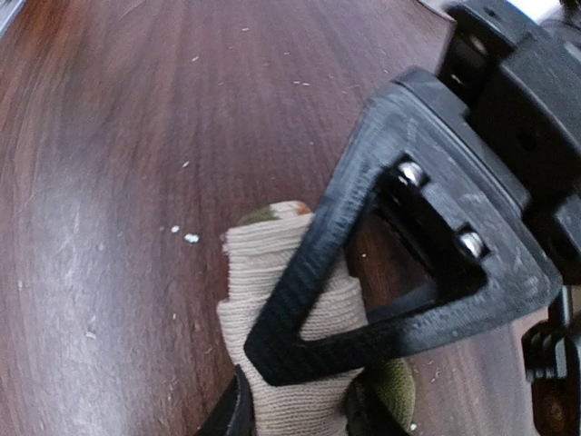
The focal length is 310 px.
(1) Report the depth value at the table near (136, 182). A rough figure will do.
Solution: Approx. 0.11 metres
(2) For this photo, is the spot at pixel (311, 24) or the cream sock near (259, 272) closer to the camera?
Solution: The cream sock near (259, 272)
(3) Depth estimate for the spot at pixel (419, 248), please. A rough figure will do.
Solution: Approx. 0.09 metres
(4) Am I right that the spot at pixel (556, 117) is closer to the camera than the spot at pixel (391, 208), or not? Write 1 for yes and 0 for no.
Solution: 1
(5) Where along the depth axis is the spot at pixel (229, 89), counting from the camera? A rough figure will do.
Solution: Approx. 0.15 metres
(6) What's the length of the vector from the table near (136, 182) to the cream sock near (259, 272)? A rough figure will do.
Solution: Approx. 0.07 metres
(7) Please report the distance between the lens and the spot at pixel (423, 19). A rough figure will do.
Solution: Approx. 0.31 metres
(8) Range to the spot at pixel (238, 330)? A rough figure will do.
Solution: Approx. 0.08 metres
